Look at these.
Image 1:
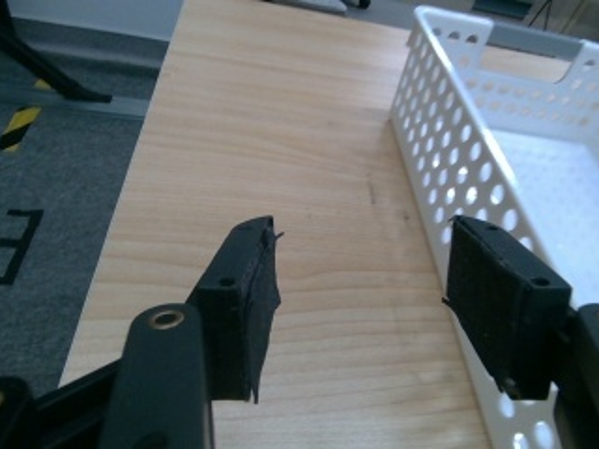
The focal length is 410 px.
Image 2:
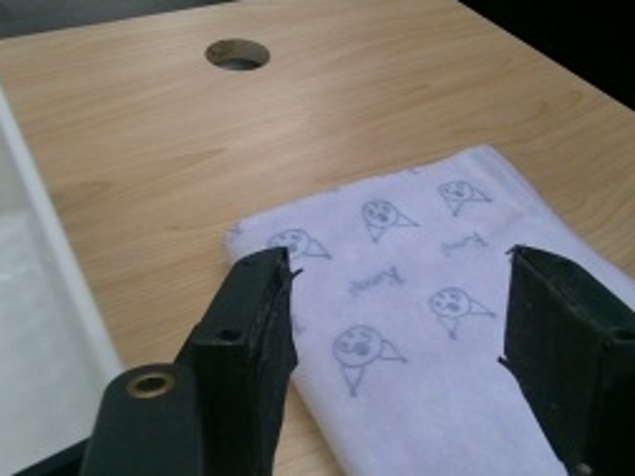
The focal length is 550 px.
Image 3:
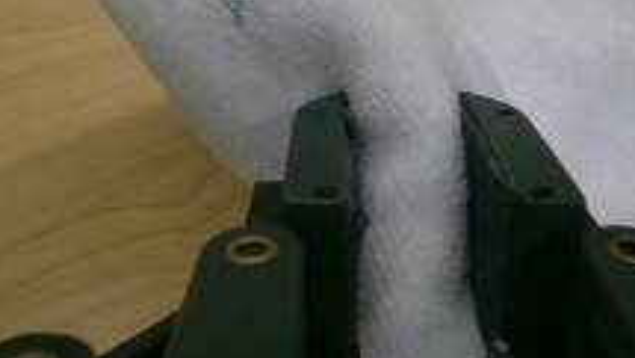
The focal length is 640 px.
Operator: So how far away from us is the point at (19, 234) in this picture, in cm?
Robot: 21.7
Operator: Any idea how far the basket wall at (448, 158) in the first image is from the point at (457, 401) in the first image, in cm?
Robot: 12.1
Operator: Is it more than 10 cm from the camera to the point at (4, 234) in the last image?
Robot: yes
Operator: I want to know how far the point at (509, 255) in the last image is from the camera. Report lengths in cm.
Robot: 7.8
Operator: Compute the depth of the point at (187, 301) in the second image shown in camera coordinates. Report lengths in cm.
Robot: 26.3
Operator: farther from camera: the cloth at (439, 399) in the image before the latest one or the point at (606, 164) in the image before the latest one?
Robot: point at (606, 164) in the image before the latest one
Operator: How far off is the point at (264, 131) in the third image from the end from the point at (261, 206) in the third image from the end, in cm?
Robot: 7.2
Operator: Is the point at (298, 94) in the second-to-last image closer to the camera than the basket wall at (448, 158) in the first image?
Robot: no
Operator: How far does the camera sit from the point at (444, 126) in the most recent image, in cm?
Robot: 9.5
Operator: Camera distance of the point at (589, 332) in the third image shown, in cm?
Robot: 7.3
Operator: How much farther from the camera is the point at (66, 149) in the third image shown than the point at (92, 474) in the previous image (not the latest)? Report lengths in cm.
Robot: 18.4
